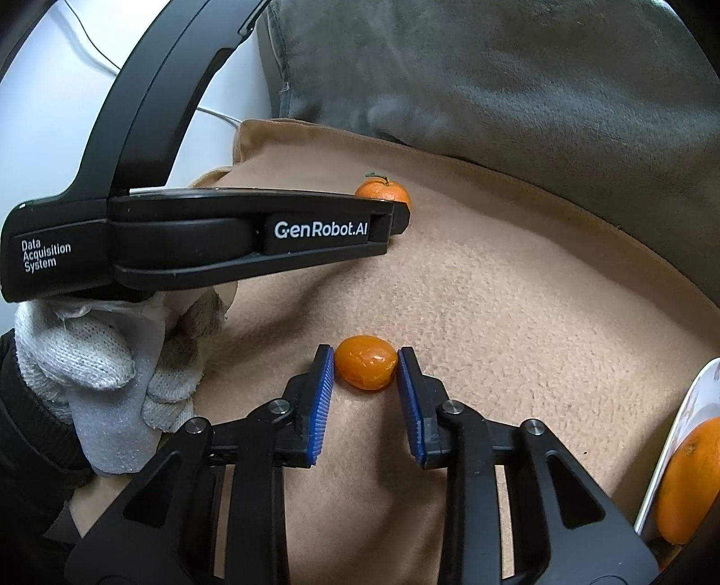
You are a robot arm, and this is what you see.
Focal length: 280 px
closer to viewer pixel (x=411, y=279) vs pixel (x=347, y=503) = pixel (x=347, y=503)
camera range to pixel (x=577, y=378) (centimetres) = 9.9
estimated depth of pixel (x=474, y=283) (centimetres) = 14.0
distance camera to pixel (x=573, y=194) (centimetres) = 13.1
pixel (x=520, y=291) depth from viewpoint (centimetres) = 13.2
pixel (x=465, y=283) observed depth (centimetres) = 14.1
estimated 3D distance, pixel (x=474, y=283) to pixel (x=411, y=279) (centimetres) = 3.5
